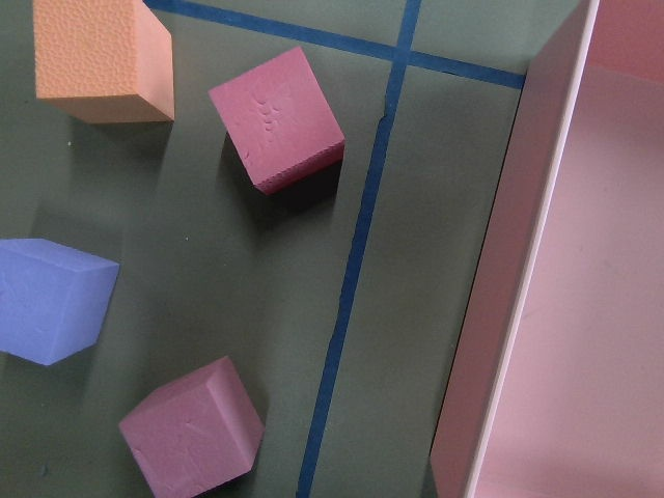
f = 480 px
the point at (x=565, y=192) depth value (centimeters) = 33.6
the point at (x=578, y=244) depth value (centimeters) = 33.7
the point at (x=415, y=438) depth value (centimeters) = 34.3
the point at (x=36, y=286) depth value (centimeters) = 28.1
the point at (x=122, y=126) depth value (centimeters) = 33.6
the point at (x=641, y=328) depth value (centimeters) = 33.9
